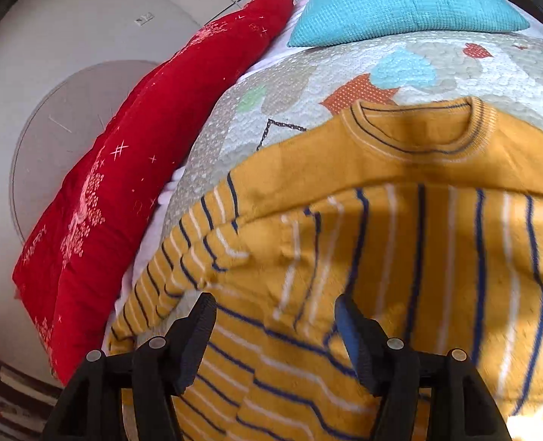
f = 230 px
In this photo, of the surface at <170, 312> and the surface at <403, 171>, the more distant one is the surface at <170, 312>.
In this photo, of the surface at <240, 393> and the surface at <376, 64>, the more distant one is the surface at <376, 64>.
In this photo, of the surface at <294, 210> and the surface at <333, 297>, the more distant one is the surface at <294, 210>.
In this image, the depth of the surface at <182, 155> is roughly 0.455 m.
